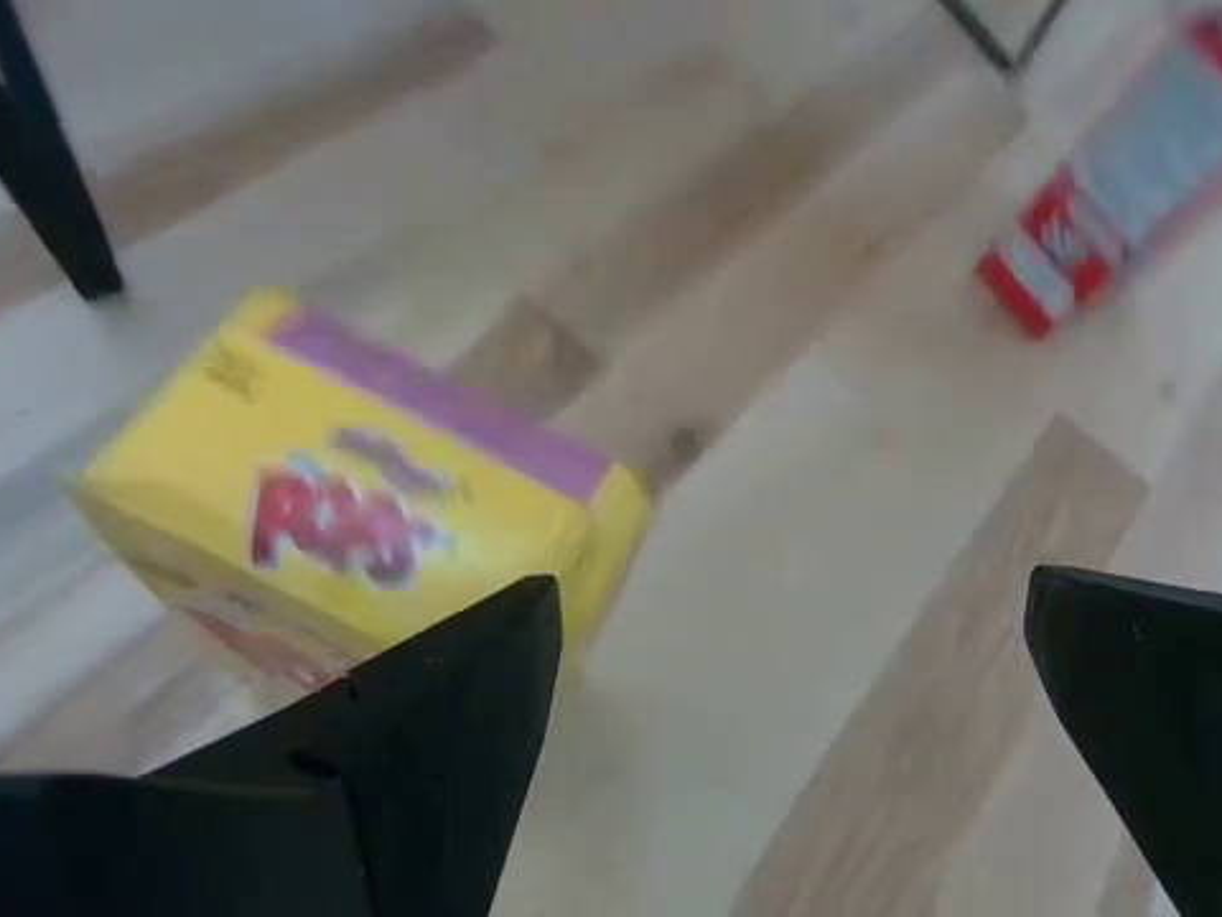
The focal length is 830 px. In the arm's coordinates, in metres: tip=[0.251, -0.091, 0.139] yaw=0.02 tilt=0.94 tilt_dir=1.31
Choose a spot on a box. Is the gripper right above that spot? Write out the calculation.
Box: pixel (319, 495)
Where the gripper would land: (575, 785)
Offset right in the picture ≈ -0.062 m
Offset up in the picture ≈ 0.012 m
Picture right, in the arm's axes = (cos(yaw), sin(yaw)) = (cos(0.02), sin(0.02)) = (1.000, 0.020)
Picture up, in the arm's axes = (-sin(yaw), cos(yaw)) = (-0.020, 1.000)
Move = offset right × picture right + offset up × picture up = -0.062 × (1.000, 0.020) + 0.012 × (-0.020, 1.000) = (-0.062, 0.011) m
New position = tip + move = (0.251, -0.091) + (-0.062, 0.011) = (0.189, -0.080) m
Length of the move = √((-0.062)² + 0.011²) = 0.063 m
Lined up (within 0.02 m)? 0.063 ≥ 0.02, so no
